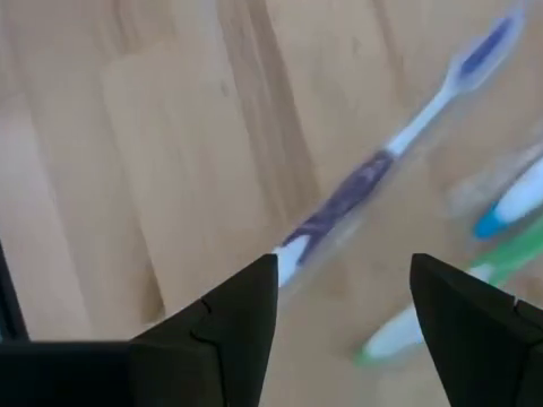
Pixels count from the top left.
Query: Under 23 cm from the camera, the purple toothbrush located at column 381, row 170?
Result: Yes
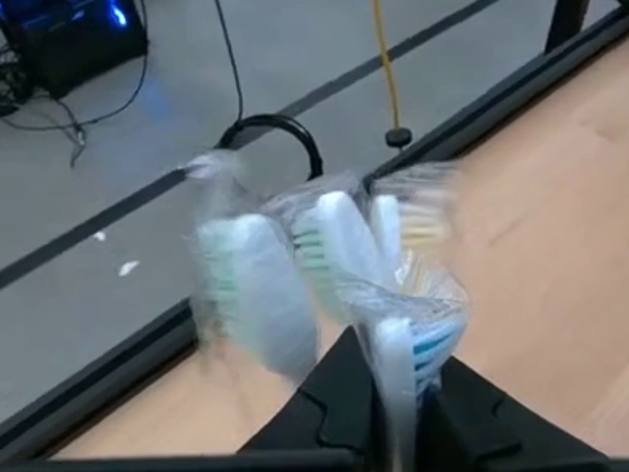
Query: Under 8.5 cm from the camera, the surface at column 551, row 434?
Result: Yes
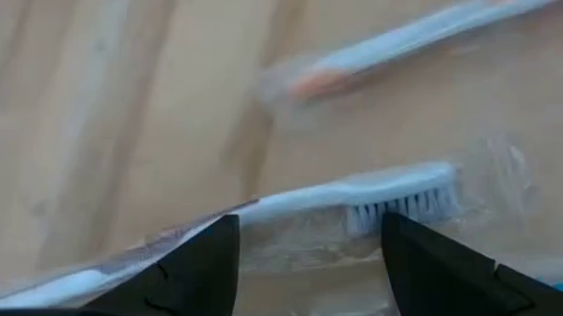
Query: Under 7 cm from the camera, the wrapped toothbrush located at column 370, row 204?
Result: No
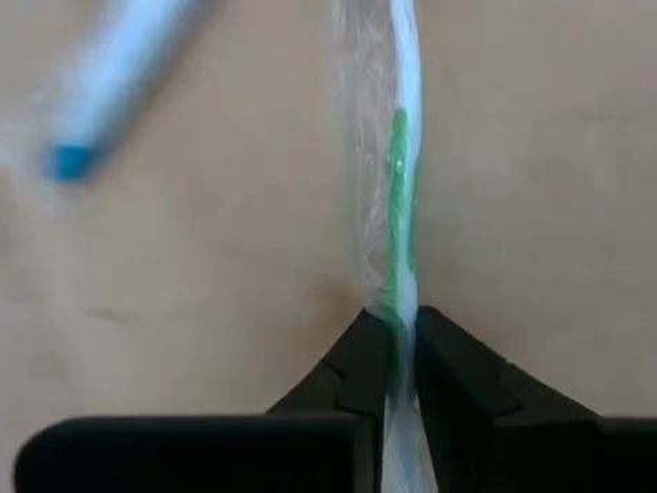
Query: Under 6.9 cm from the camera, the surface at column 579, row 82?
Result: No
